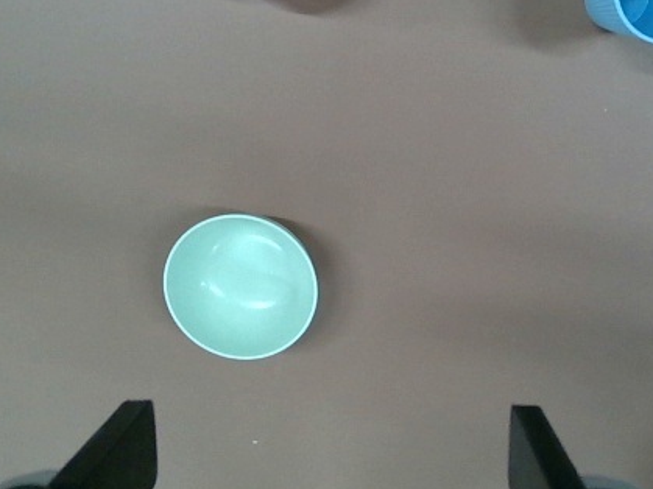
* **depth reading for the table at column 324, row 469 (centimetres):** 65.5
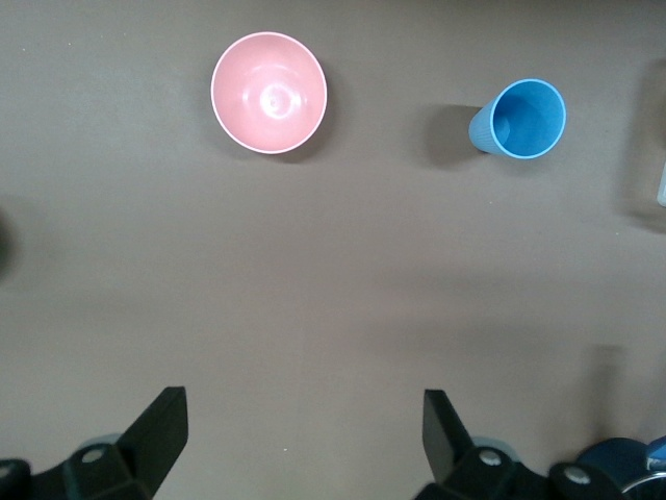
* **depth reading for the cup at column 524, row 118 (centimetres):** 49.4
